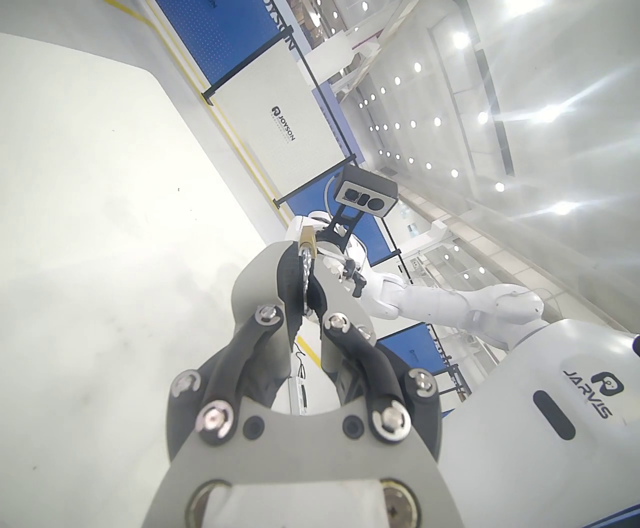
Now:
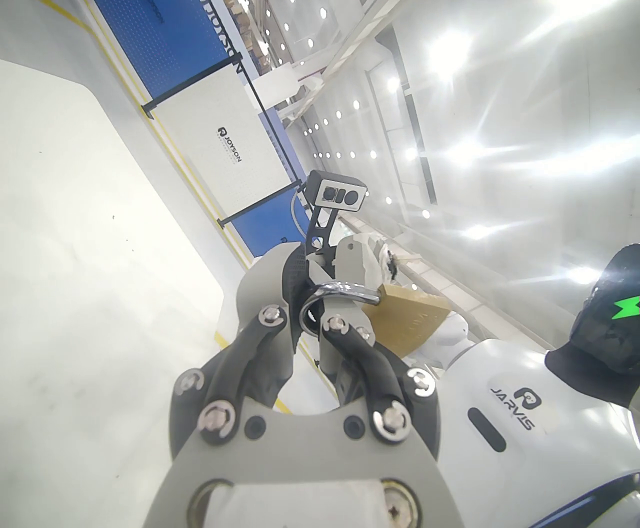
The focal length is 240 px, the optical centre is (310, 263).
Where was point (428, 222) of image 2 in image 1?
[502, 196]
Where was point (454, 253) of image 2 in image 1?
[533, 232]
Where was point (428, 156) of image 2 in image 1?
[503, 120]
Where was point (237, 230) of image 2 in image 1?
[292, 210]
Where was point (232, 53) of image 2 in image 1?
[283, 28]
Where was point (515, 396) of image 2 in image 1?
[592, 380]
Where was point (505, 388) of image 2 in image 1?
[581, 371]
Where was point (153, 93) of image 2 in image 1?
[211, 79]
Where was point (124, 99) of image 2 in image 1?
[186, 88]
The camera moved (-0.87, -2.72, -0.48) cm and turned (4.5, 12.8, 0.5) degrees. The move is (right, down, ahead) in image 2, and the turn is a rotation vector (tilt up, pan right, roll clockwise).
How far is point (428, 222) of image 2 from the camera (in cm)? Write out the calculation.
In image 1: (502, 196)
Lens distortion: too large to triangulate
Depth by eye ~ 608.4 cm
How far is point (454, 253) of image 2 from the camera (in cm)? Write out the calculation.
In image 1: (533, 232)
Lens distortion: too large to triangulate
Depth by eye ~ 569.2 cm
